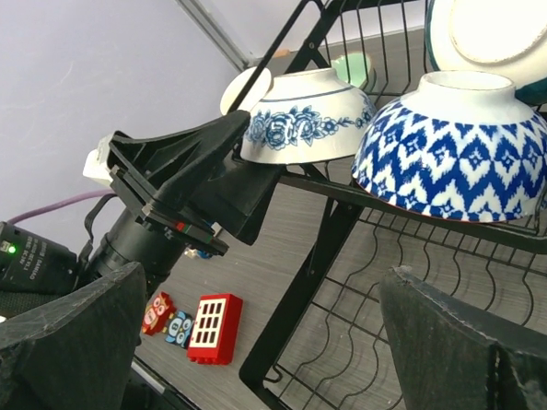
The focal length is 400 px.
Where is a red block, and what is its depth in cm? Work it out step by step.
Position in the image: (215, 322)
Endpoints: (208, 364), (221, 294)
Size in pixels = √((221 − 208)² + (364 − 294)²) = 71 px
True size ≈ 10.2 cm
Depth = focal length × true size ÷ size in pixels = 400 × 10.2 ÷ 71 = 57.5 cm
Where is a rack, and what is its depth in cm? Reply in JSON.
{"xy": [539, 267], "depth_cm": 38.6}
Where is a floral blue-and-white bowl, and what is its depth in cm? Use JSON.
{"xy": [310, 117], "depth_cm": 27.5}
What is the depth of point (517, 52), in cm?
21.4
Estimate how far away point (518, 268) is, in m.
0.394
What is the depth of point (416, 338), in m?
0.113
